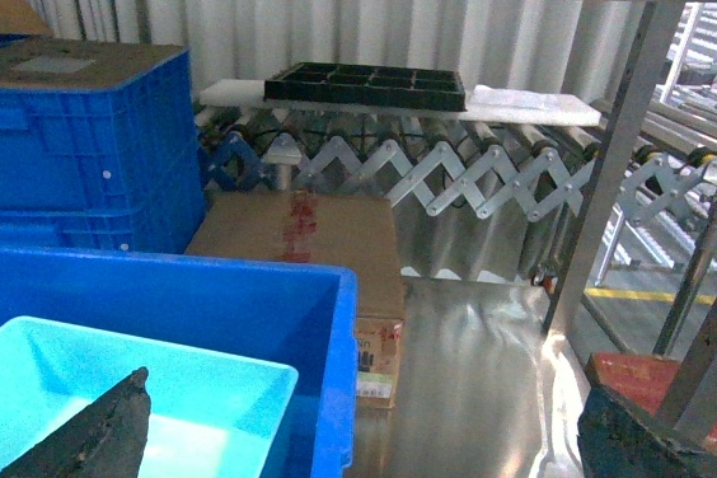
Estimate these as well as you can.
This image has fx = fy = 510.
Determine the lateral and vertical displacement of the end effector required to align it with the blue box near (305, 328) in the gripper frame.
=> Left by 0.027 meters, down by 0.243 meters.
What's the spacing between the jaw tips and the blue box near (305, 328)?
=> 0.437 meters.
